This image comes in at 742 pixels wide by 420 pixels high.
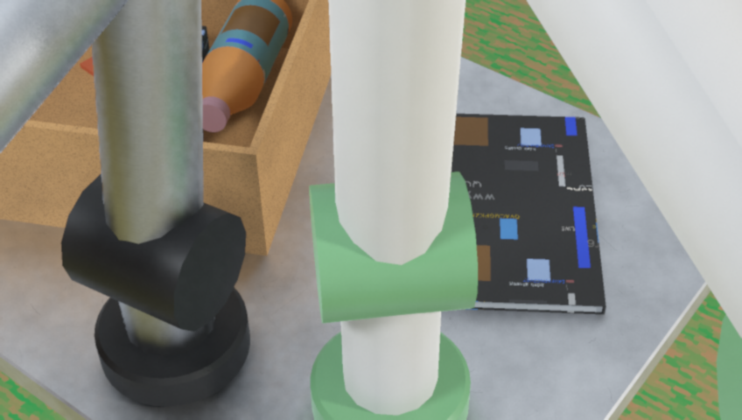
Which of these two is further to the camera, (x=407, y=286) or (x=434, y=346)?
(x=434, y=346)

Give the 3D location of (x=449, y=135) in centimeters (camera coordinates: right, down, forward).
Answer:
(4.5, -4.3, 66.1)

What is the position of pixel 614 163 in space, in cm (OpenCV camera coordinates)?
(23.2, -4.5, 109.1)

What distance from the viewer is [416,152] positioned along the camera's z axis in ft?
2.129

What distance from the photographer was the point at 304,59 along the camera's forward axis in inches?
41.69

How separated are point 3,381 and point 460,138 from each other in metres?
1.222

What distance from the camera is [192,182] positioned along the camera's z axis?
0.799m

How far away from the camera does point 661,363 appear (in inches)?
79.56

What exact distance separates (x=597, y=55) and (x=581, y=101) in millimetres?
2152

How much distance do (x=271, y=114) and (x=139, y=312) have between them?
21.0cm

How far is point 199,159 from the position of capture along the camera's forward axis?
80.2 centimetres

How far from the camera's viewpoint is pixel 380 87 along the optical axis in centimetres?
60.7

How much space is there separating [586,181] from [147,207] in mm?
444

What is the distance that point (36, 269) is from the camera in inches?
39.45

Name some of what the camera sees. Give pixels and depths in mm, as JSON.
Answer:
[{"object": "book", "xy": [531, 212], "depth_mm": 1030}]

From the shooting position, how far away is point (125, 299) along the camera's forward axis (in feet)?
2.737

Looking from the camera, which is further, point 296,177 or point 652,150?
point 296,177

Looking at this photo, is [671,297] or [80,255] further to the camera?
[671,297]
